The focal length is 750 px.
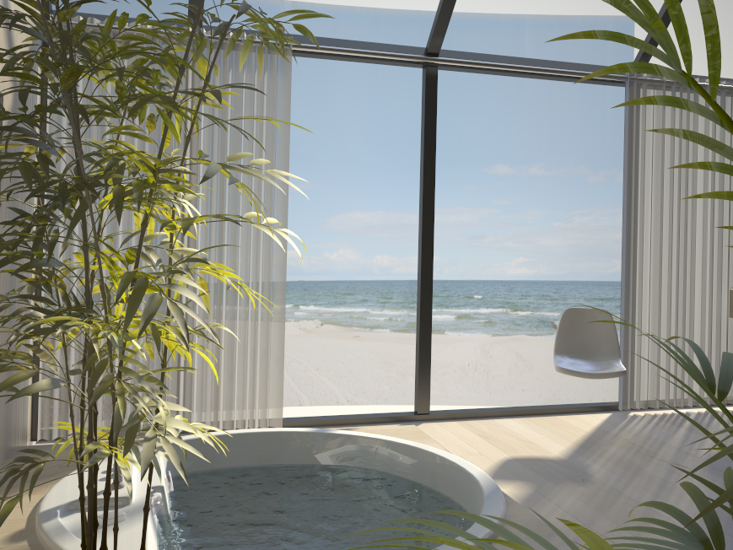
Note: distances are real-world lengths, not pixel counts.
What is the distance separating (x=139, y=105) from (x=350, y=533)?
6.18ft

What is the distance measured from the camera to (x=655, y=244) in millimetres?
4619

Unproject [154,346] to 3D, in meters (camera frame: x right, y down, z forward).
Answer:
(-1.08, 0.36, 3.85)

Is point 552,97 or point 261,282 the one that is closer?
point 261,282

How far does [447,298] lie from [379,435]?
11594 millimetres

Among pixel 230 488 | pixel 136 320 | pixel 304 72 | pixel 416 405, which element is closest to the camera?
pixel 136 320

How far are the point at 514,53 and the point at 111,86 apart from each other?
1225cm

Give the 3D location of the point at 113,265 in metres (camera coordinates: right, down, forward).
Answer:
(-0.42, -0.02, 1.25)

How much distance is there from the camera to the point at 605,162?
14.7m

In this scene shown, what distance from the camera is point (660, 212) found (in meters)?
4.58

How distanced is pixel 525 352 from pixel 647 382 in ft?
34.5

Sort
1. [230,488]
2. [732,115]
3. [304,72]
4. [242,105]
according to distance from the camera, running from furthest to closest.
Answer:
[304,72] → [732,115] → [242,105] → [230,488]

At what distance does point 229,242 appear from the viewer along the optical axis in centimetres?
391

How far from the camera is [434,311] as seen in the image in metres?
14.9

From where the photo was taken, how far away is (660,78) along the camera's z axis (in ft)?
14.9

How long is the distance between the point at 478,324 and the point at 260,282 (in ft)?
37.4

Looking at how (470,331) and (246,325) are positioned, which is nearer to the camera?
(246,325)

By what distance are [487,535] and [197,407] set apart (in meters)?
2.02

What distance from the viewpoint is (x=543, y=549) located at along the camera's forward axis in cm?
232

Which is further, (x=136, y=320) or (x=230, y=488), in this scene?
(x=230, y=488)

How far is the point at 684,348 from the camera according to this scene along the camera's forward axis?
4.67m

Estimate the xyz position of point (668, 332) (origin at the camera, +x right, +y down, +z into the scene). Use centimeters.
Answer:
(187, 36, 464)

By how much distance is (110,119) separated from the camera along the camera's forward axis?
146 inches
